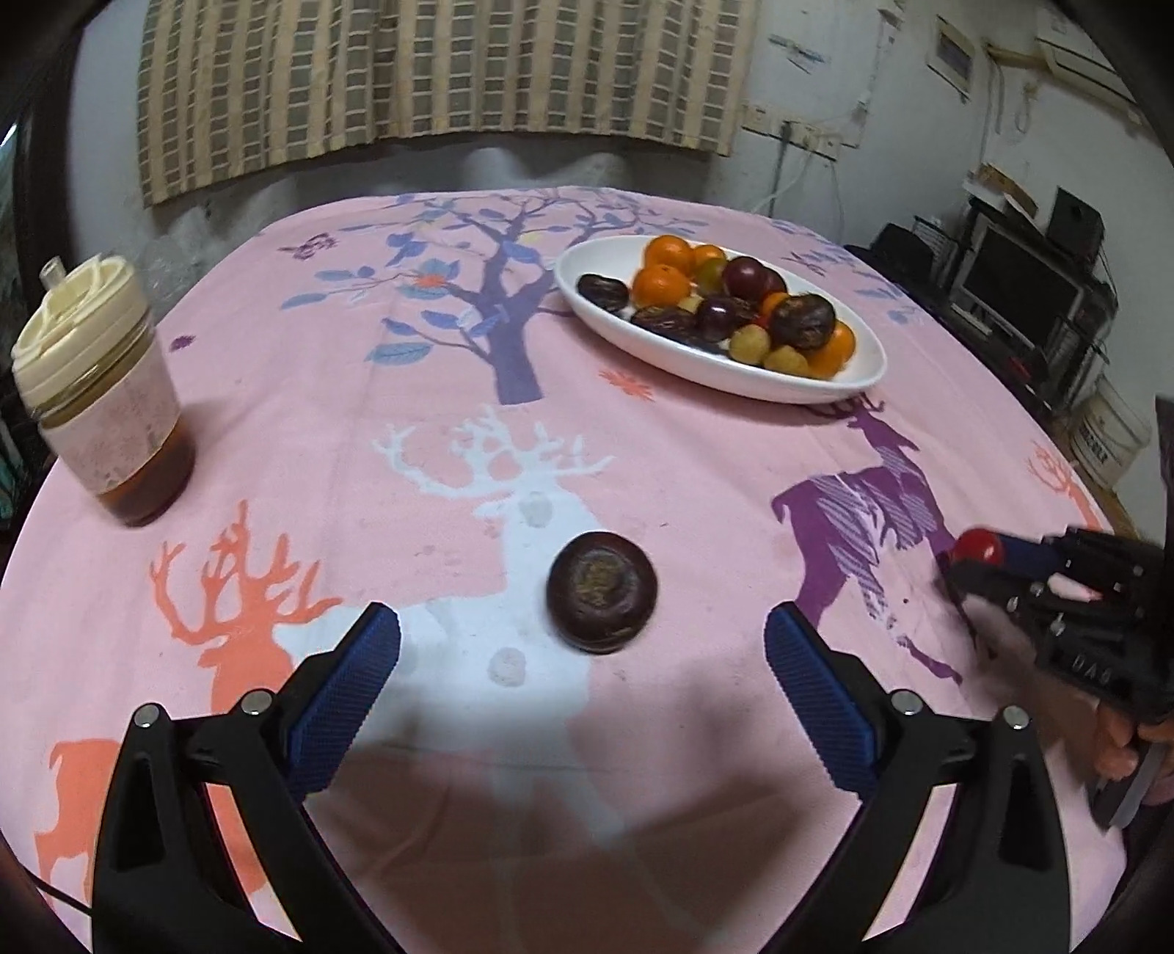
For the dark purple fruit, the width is 36mm.
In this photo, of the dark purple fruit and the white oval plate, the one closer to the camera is the dark purple fruit.
